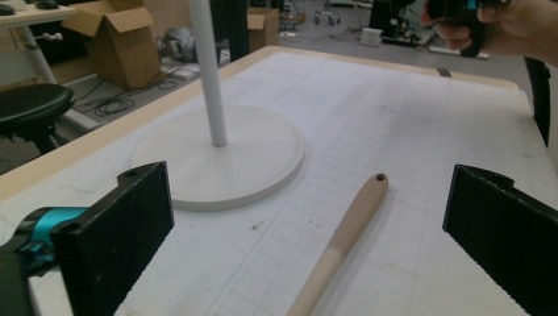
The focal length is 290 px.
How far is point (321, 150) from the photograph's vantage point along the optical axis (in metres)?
0.360

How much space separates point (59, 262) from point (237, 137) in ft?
1.026

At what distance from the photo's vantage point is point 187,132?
0.373 meters

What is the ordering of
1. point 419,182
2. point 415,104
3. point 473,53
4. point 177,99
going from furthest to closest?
point 177,99, point 415,104, point 473,53, point 419,182

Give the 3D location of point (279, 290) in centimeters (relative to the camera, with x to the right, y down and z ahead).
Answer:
(0.1, 9.8, 20.9)

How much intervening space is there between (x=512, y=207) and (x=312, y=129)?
1.116 feet

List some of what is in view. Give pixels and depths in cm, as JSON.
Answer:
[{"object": "handle", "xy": [349, 228], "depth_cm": 24.4}]

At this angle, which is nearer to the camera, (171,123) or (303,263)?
(303,263)

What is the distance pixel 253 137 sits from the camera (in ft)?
1.193

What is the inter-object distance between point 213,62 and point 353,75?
364 mm

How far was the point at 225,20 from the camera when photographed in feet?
4.330

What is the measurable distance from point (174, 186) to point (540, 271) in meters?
0.276

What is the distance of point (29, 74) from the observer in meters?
1.517

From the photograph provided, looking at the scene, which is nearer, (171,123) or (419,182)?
(419,182)

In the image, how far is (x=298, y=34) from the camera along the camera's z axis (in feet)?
12.088

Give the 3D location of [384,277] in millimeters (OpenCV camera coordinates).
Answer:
(82, 92, 217)

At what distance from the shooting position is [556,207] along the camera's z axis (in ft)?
0.912

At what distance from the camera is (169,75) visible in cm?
228.4
